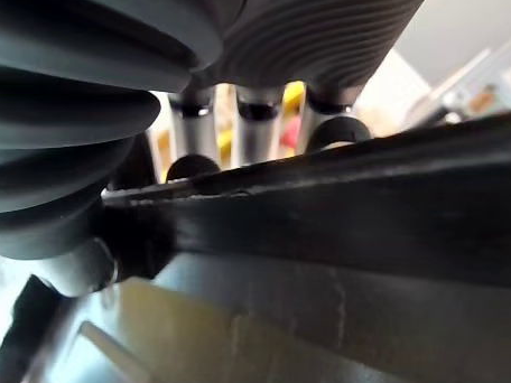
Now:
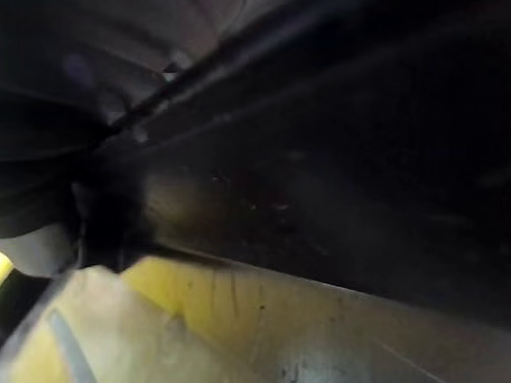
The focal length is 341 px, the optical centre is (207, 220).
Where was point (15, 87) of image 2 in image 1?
on the gripper
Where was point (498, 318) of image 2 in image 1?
on the gripper
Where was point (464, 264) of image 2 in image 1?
on the gripper
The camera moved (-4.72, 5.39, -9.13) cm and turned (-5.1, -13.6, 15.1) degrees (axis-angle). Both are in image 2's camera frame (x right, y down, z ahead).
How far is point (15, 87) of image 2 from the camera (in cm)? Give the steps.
In image 1: it moves with the camera, so can't triangulate
Estimated depth ≈ 4.5 cm
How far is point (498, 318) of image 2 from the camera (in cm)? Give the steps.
In image 1: it moves with the camera, so can't triangulate
Estimated depth ≈ 5.7 cm
